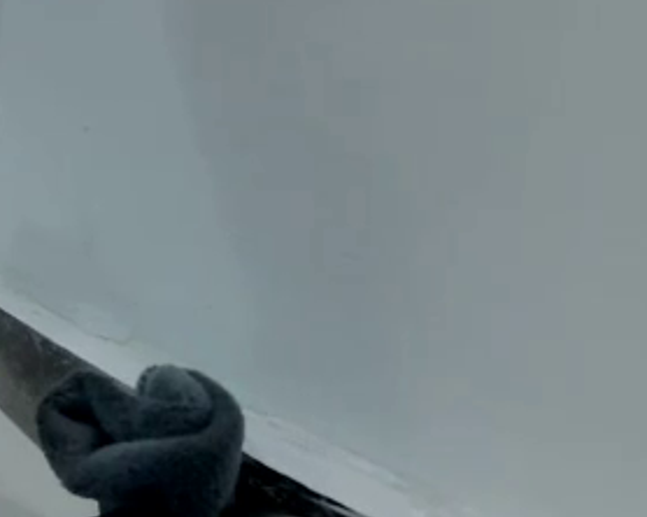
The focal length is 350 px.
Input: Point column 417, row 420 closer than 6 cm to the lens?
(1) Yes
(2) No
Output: 2
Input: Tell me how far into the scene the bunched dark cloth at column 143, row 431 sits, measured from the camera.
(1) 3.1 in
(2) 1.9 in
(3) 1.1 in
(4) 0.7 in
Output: 1
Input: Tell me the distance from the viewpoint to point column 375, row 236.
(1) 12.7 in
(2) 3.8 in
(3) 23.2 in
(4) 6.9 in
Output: 2
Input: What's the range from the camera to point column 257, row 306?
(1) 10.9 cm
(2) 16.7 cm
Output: 1
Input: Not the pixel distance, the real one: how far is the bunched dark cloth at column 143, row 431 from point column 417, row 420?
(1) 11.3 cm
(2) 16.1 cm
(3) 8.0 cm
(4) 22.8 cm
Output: 3
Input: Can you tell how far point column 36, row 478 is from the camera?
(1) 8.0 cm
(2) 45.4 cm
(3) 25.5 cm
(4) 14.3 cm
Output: 4
